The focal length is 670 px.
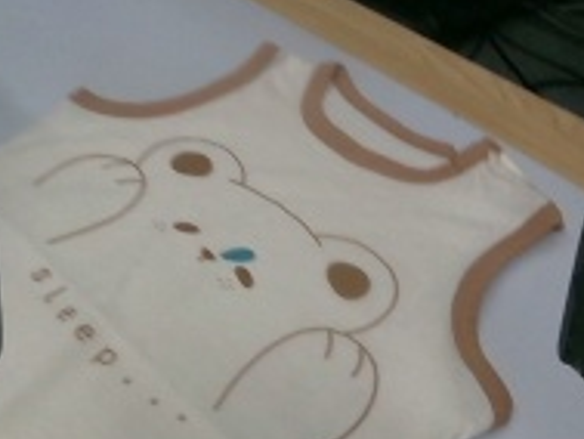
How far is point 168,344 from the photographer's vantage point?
28.4 centimetres

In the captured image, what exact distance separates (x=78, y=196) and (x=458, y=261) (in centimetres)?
19.5

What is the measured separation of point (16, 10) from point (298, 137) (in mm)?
244

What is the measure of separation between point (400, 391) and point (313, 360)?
3.7 centimetres

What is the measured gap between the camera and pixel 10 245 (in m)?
0.312

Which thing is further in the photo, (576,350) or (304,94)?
(304,94)

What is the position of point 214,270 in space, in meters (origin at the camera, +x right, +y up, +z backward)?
(-0.037, -0.024, -0.317)

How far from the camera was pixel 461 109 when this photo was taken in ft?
1.592

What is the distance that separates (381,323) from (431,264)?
48 mm

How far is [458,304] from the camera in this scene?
1.058ft

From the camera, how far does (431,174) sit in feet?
1.273

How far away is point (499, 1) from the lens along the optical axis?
6.054 feet

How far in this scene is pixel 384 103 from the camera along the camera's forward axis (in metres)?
0.436

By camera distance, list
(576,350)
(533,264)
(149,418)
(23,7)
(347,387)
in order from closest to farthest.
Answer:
1. (576,350)
2. (149,418)
3. (347,387)
4. (533,264)
5. (23,7)

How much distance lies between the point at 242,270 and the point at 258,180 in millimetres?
66

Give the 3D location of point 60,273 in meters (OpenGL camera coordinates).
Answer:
(-0.108, -0.025, -0.303)

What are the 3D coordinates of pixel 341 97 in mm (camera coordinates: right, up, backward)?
(30, 78, -435)

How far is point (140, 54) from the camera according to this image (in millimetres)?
448

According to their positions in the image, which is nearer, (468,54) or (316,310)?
(316,310)

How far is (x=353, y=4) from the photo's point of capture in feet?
1.907

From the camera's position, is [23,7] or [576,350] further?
[23,7]

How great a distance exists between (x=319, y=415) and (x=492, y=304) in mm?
106

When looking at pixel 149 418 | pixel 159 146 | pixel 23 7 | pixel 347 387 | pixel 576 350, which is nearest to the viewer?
pixel 576 350
